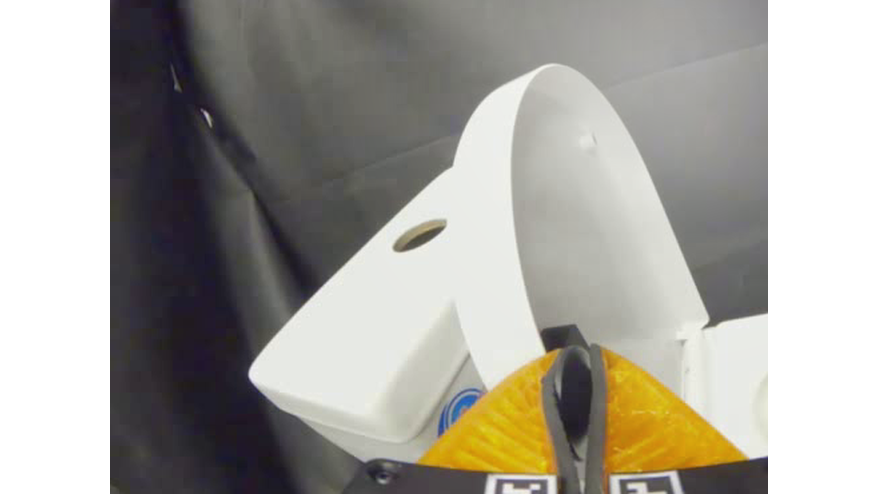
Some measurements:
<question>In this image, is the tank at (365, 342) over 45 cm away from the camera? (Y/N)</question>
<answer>N</answer>
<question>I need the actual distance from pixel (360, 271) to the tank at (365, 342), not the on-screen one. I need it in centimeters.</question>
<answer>9.7</answer>
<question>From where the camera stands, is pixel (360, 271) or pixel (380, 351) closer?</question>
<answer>pixel (380, 351)</answer>
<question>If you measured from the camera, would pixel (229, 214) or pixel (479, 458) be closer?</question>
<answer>pixel (479, 458)</answer>
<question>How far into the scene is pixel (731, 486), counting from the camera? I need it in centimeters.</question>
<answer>5.6</answer>
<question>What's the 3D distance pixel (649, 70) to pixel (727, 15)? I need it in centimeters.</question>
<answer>15.5</answer>
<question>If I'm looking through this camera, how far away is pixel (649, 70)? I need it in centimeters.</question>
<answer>49.2</answer>
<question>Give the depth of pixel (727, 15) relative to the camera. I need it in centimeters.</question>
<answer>42.2</answer>
